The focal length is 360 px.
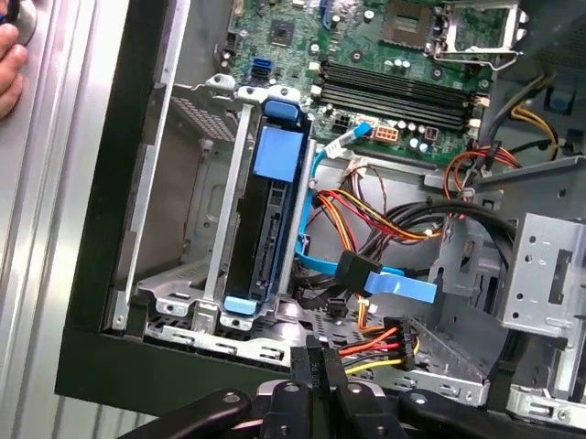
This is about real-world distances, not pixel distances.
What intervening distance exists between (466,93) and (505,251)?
0.16 meters

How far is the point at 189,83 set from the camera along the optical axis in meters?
0.28

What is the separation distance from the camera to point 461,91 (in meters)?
0.32

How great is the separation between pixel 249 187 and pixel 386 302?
0.696 ft

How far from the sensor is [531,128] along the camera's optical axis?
0.34 metres

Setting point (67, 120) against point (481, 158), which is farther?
point (67, 120)

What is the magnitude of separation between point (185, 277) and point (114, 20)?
0.912ft

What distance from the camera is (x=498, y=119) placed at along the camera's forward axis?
1.042 ft

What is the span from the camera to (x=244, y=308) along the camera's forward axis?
187 mm

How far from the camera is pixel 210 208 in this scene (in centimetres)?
34.7

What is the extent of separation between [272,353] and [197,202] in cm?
20.2

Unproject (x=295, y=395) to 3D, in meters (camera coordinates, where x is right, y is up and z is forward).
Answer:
(0.001, -0.050, 0.106)

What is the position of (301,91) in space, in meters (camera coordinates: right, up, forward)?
(0.008, 0.121, 0.329)

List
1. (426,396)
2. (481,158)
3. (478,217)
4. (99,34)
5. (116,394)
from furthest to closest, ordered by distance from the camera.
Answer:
1. (99,34)
2. (481,158)
3. (478,217)
4. (116,394)
5. (426,396)

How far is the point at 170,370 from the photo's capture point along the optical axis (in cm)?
17.8

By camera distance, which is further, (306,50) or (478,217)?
(306,50)

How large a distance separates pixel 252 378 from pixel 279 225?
7.9 centimetres

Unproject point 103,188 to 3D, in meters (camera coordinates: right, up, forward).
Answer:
(-0.092, 0.017, 0.176)

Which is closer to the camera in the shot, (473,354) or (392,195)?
(473,354)

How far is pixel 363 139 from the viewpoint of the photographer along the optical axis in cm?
33.0

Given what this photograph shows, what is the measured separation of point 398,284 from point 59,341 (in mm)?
359

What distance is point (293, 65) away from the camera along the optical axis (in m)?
0.33

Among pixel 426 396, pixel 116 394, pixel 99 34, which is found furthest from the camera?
pixel 99 34
